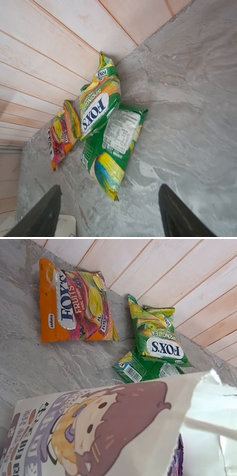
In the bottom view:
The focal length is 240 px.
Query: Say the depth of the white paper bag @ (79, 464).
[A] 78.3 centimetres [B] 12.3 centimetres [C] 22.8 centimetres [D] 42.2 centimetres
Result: [B]
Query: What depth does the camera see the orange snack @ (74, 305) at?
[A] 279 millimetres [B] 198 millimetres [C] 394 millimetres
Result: [C]
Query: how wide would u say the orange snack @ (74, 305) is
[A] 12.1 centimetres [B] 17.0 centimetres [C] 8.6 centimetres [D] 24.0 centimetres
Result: [A]
